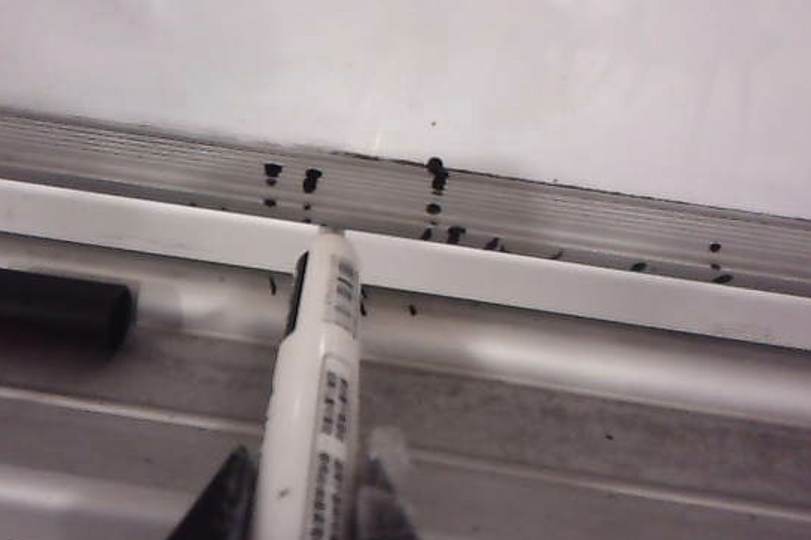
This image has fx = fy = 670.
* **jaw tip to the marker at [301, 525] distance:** 0.5 inches.
